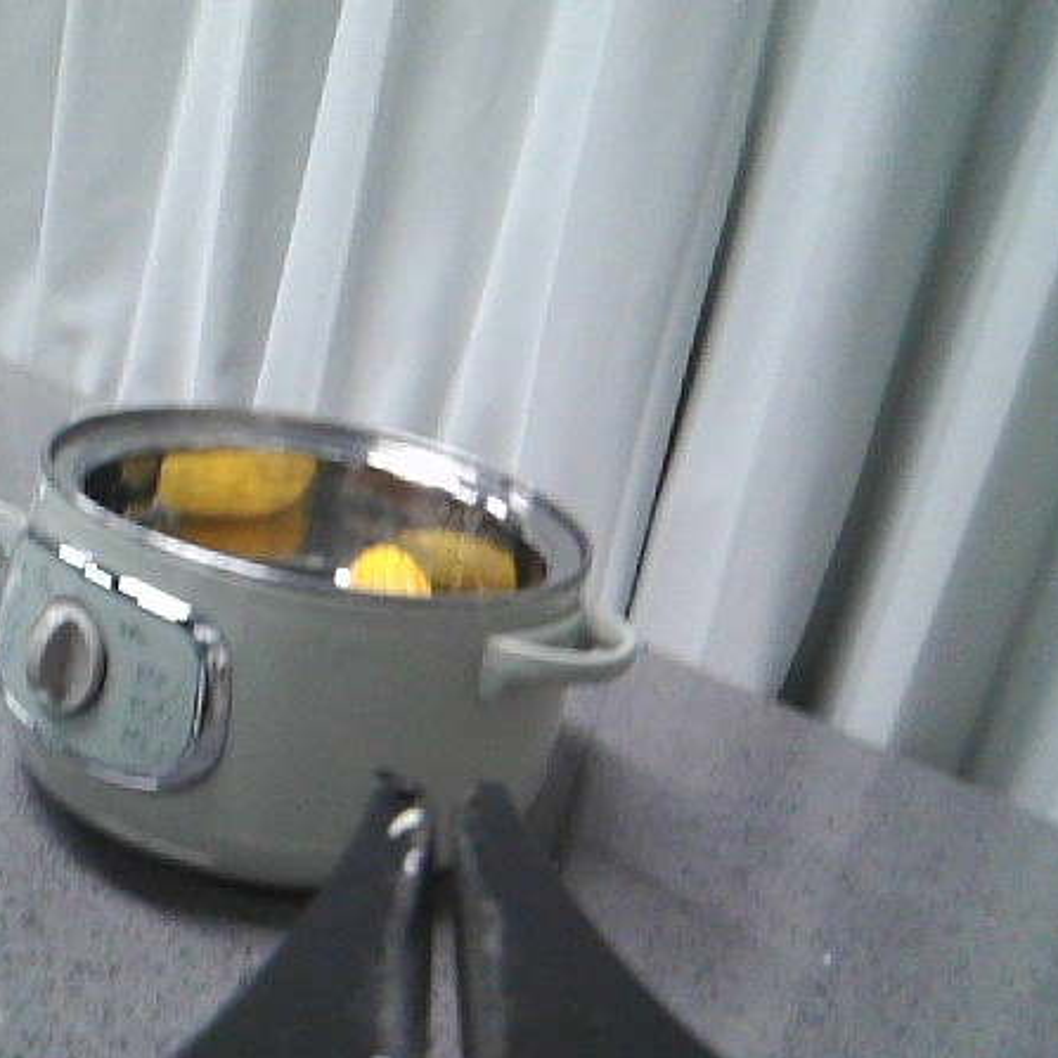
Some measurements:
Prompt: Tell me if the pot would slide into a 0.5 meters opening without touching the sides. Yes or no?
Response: yes

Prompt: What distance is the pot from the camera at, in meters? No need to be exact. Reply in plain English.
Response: The depth is 0.40 meters.

